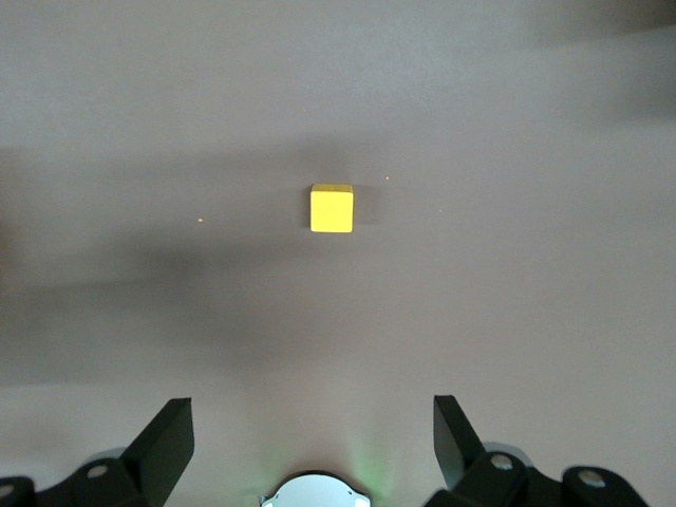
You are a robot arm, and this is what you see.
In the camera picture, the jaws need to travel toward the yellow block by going up.
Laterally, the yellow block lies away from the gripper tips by 4 millimeters to the right.
